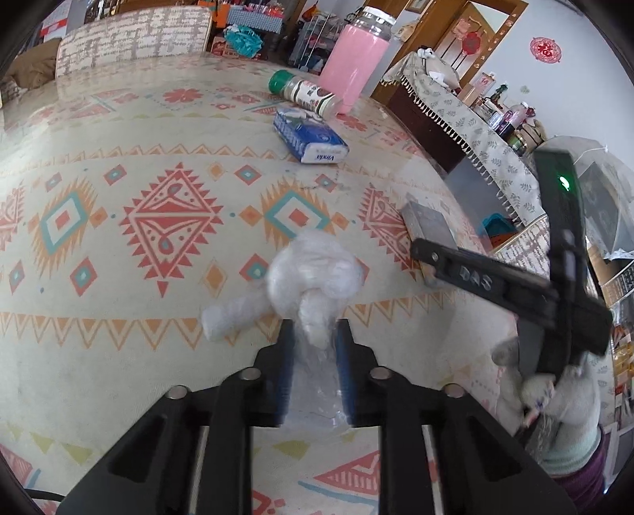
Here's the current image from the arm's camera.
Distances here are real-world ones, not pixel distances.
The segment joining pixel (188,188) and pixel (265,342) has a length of 12.1 centimeters.
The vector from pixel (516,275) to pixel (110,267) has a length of 22.3 centimeters.
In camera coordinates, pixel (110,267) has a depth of 10.6 centimeters.
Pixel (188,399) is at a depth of 6.1 centimeters.
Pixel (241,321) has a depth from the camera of 12.5 centimeters.
